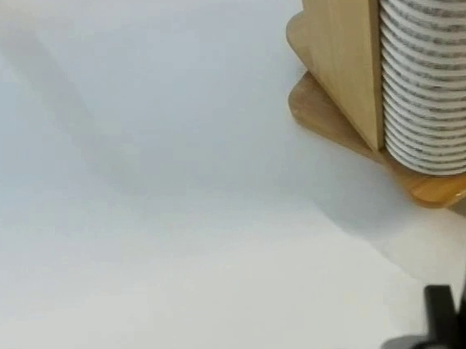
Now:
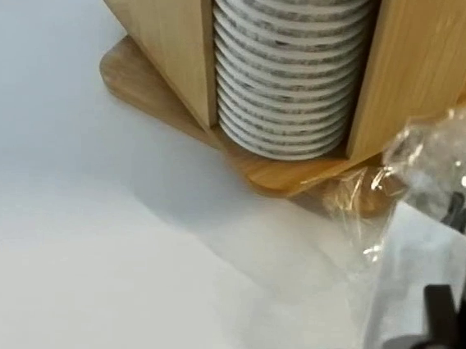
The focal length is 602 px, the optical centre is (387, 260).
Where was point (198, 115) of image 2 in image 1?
[368, 139]
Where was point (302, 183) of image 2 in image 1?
[457, 195]
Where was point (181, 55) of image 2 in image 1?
[355, 94]
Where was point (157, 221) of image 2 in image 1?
[338, 231]
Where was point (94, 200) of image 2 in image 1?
[290, 216]
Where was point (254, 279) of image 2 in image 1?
[419, 279]
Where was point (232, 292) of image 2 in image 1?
[401, 291]
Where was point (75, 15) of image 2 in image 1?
[264, 56]
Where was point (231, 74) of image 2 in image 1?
[397, 112]
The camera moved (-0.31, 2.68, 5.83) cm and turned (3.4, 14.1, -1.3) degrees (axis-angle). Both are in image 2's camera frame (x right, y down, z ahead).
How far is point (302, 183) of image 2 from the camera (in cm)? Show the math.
In image 1: (457, 195)
Lens distortion: small
With the camera's turn undone = (457, 195) rotated by (-3.4, -14.1, 1.3) degrees = (309, 231)
Parallax in y = 231 − 183 = 48 px
Pixels from centre = 231 − 260 = -29 px
Depth = (focal length × move down − pixels from centre × move ahead) ÷ parallax = (602 × 2.68 − (-29) × 5.83) ÷ 48 = (1613.36 − (-169.07)) ÷ 48 = 1782.43 ÷ 48 = 37.1 cm
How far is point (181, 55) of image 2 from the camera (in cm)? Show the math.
In image 1: (355, 94)
Lens distortion: small
With the camera's turn undone = (355, 94) rotated by (-3.4, -14.1, 1.3) degrees = (207, 123)
Parallax in y = 123 − 55 = 68 px
Pixels from centre = 123 − 260 = -137 px
Depth = (focal length × move down − pixels from centre × move ahead) ÷ parallax = (602 × 2.68 − (-137) × 5.83) ÷ 68 = (1613.36 − (-798.71)) ÷ 68 = 2412.07 ÷ 68 = 35.5 cm
